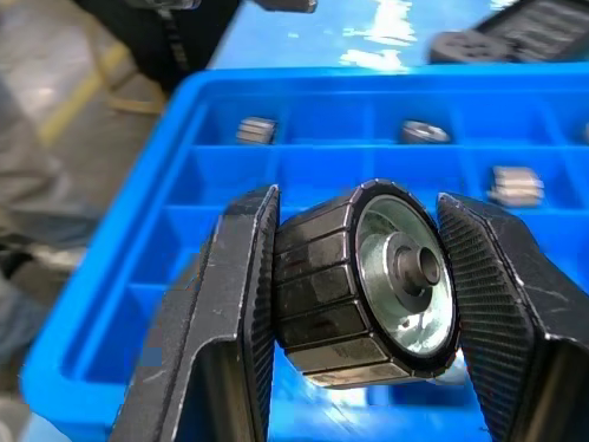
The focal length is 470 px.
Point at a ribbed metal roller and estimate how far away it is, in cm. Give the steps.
Pixel: (364, 293)
Edge pixels: (350, 194), (373, 383)
Span in pixels = √((373 - 350)² + (383 - 194)²) = 190 px
Actual span ≈ 3.3 cm
Distance from the camera = focal length × actual span / span in pixels = 470 × 3.3 / 190 = 8.2 cm
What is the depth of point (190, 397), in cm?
5.6
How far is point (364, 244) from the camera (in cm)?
8.5
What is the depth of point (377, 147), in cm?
24.8
